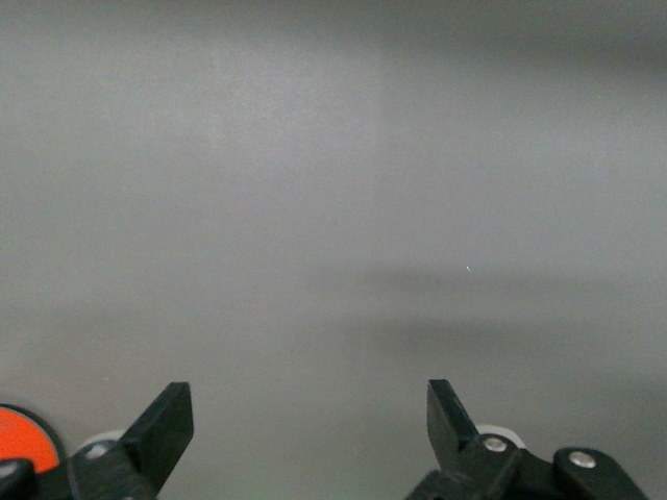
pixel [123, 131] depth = 523 mm
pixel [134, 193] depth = 539 mm
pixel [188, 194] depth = 539 mm
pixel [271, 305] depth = 568 mm
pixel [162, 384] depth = 595 mm
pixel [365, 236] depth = 546 mm
